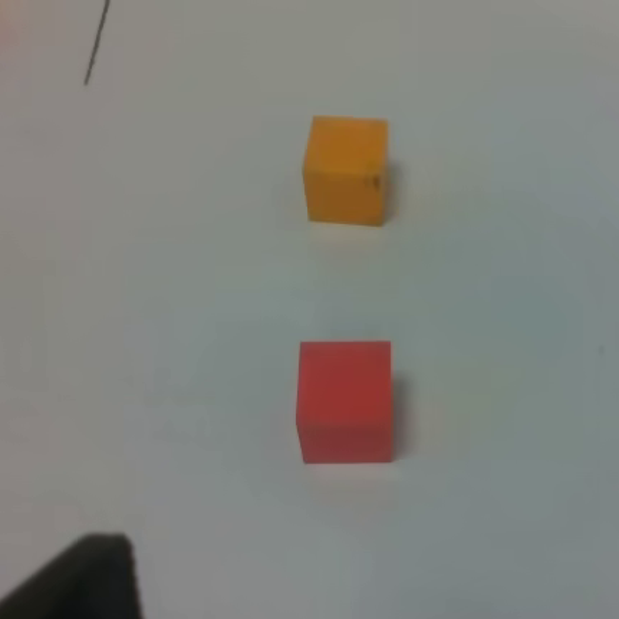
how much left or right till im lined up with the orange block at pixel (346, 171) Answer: 0.020 meters left
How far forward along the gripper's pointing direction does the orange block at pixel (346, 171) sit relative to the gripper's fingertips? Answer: approximately 0.347 meters
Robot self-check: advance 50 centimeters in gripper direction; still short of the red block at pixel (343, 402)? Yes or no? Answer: no
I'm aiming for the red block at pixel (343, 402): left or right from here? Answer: left
